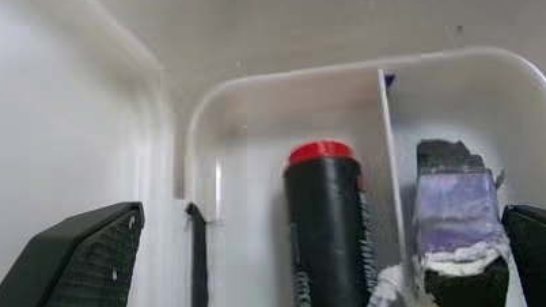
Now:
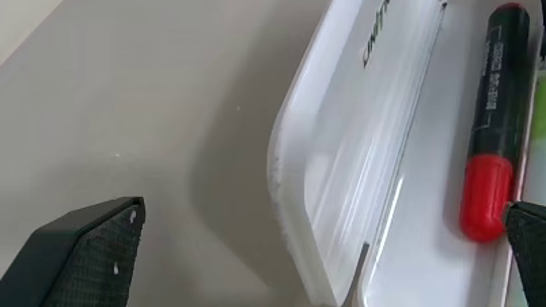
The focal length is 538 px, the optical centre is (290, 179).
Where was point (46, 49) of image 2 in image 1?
out of view
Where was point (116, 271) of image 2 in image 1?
on the gripper
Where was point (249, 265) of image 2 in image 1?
out of view
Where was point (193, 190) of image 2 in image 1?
out of view
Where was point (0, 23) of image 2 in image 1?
out of view
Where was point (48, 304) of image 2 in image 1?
on the gripper
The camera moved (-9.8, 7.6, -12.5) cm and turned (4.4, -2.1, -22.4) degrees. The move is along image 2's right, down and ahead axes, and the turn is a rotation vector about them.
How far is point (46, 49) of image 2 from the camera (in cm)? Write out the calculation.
In image 1: out of view, so can't triangulate
Depth ≈ 28.0 cm
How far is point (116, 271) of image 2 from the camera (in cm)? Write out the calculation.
In image 1: it moves with the camera, so can't triangulate
Depth ≈ 8.8 cm
